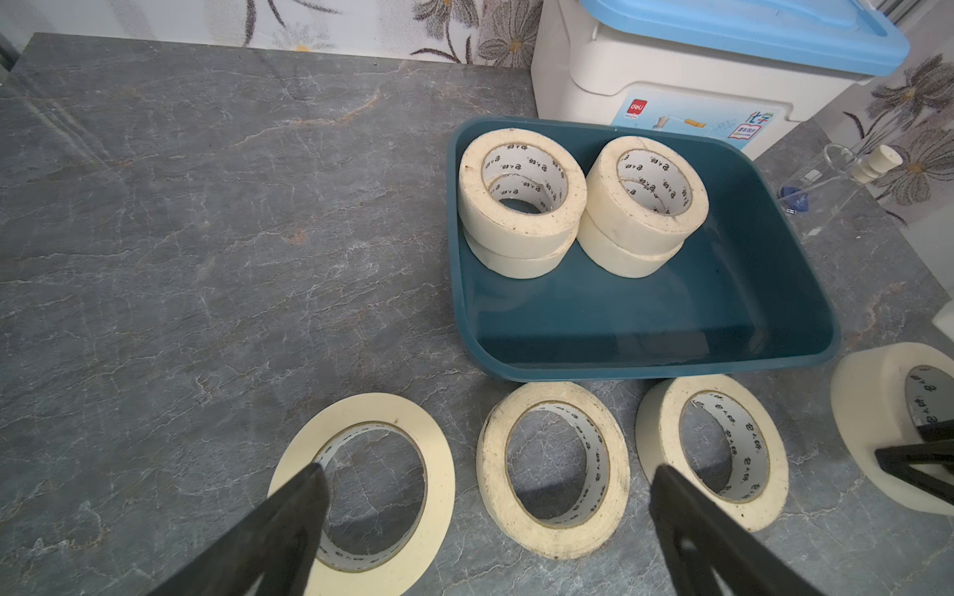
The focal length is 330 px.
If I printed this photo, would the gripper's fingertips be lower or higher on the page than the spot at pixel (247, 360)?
In the photo, the gripper's fingertips appear lower than the spot at pixel (247, 360).
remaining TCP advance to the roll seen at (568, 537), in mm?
Approximately 68 mm.
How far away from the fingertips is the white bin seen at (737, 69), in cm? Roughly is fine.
Around 40 cm, I'd say.
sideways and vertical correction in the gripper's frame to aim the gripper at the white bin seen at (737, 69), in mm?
The in-plane displacement from the gripper axis to the white bin seen at (737, 69) amounts to 234 mm right and 124 mm up.
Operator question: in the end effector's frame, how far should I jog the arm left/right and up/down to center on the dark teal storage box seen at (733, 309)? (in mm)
The gripper should go 278 mm right and 94 mm down.
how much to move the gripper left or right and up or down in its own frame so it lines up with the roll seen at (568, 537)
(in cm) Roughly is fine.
Aligning the claw with the roll seen at (568, 537) in the end effector's frame takes 6 cm right and 15 cm down.
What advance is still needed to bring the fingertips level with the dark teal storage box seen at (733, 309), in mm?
Approx. 262 mm.
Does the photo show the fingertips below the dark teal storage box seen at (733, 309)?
Yes.
